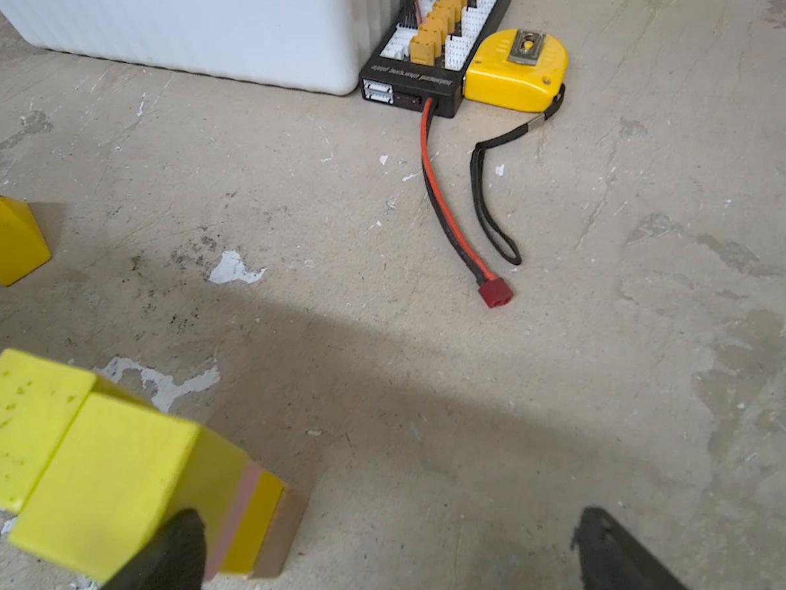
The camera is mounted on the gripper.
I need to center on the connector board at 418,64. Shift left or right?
Right.

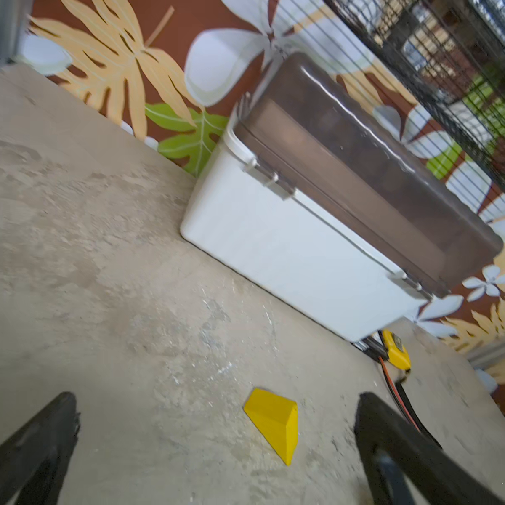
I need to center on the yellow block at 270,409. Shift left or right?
Right.

